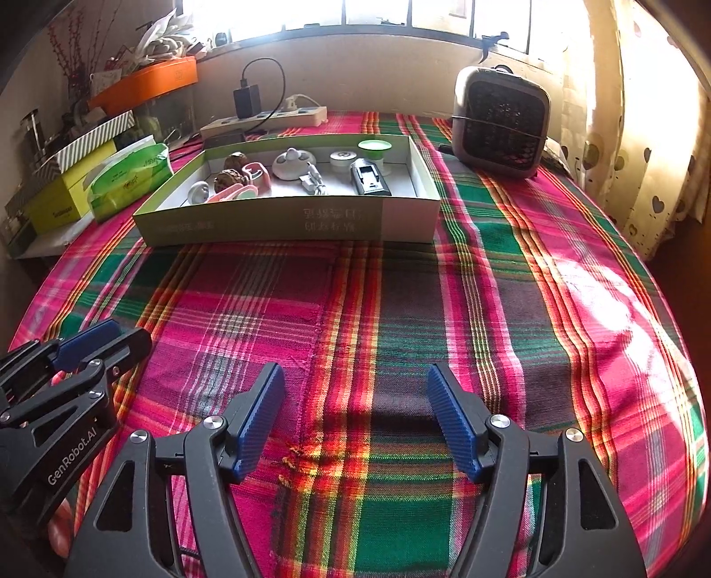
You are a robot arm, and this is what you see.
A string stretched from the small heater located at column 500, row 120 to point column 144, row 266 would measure 38cm.
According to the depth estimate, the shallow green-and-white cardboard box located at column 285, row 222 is 17cm from the camera.
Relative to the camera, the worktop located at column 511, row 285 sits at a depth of 16cm.
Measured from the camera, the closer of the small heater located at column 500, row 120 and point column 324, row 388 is point column 324, row 388.
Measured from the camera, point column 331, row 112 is 49cm away.
